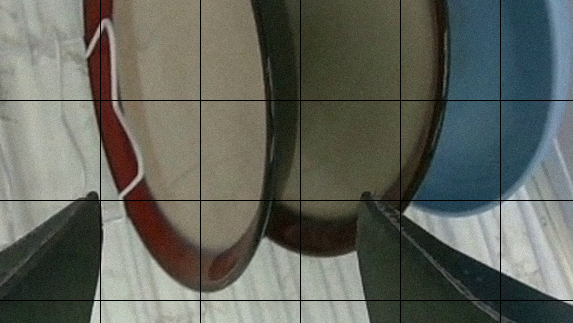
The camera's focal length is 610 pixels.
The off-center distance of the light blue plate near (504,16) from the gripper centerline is 4.8 in to the right.
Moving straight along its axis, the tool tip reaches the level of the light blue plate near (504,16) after 5.1 in.
